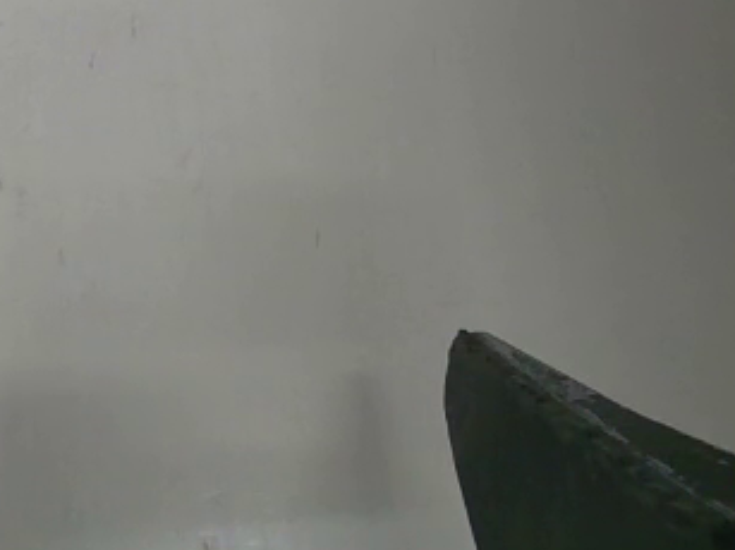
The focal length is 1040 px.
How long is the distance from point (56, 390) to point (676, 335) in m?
0.112

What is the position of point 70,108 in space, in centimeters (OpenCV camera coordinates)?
(-5.7, -3.2, 19.2)

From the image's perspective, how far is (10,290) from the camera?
17.9 cm

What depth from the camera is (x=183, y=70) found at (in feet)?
0.653

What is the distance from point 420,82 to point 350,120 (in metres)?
0.017

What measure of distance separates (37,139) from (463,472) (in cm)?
10.0

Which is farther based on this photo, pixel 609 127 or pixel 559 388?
pixel 609 127

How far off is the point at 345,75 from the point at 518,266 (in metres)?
0.049

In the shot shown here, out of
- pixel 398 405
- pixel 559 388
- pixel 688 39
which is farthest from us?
pixel 688 39

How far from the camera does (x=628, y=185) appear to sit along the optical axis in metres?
0.210

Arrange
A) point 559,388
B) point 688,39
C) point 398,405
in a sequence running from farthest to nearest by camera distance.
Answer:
point 688,39 > point 398,405 > point 559,388

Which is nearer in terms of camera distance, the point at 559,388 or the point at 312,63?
the point at 559,388

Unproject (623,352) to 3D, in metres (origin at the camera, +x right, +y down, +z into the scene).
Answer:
(0.044, 0.014, 0.200)

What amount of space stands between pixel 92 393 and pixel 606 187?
0.104 meters

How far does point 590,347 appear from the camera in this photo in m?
0.198

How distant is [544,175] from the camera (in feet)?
0.680

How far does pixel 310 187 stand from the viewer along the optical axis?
0.197 m

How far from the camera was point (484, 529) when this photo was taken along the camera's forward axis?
0.461 feet

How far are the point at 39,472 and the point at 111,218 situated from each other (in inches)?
1.87

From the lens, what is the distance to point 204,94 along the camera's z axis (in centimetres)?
19.8

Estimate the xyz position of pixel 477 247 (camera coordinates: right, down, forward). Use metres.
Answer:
(0.019, -0.005, 0.200)

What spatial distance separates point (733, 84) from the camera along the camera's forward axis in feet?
0.727
